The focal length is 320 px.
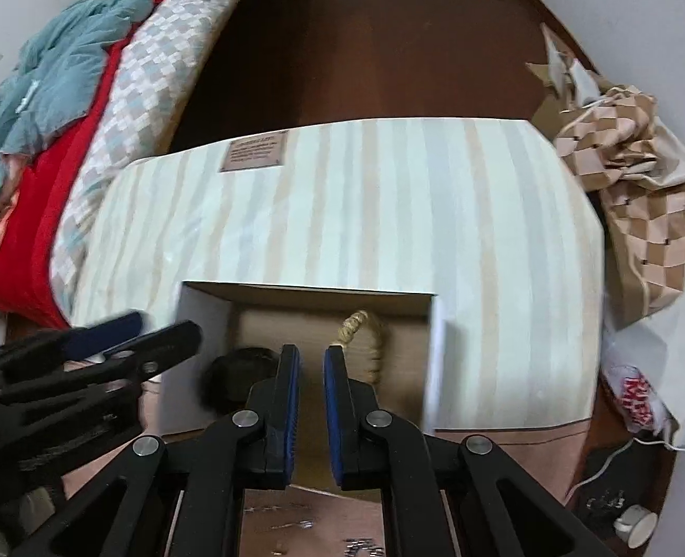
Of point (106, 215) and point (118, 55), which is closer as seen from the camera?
point (106, 215)

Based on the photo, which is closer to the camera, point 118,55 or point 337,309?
point 337,309

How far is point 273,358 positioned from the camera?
9.61 inches

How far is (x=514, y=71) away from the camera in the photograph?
2.523 feet

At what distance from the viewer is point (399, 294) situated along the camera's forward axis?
0.572ft

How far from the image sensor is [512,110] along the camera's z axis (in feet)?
2.43

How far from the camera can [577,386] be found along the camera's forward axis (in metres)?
0.19

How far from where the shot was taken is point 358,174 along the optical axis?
278 millimetres

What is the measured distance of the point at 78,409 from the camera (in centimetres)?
7.0

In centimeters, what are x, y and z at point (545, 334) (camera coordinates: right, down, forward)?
(15.3, 4.2, 20.6)

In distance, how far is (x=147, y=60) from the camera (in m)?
0.45

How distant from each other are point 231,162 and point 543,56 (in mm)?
1134

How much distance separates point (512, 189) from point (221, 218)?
27.1 cm

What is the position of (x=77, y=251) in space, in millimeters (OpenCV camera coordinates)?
(-380, -37, 350)

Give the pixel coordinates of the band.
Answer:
(229, 378)

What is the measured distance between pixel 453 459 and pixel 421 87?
1000 millimetres

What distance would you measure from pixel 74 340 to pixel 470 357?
258 millimetres

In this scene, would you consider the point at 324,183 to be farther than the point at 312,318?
Yes

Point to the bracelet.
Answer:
[366, 342]
